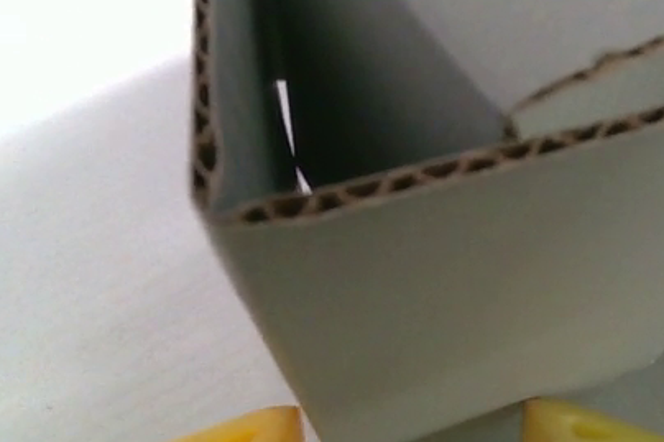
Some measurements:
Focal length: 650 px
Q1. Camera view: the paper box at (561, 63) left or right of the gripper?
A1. right

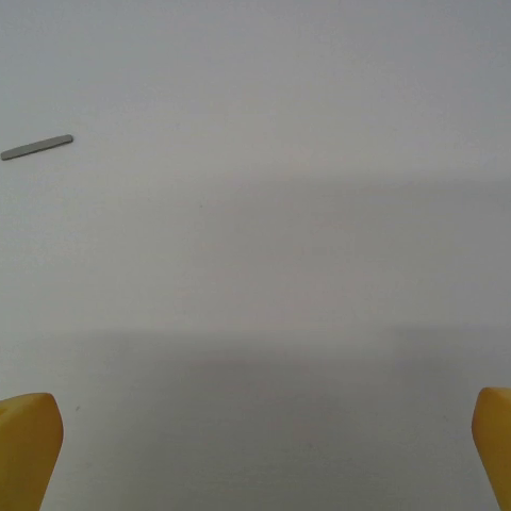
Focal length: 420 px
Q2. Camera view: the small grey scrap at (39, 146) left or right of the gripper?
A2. left

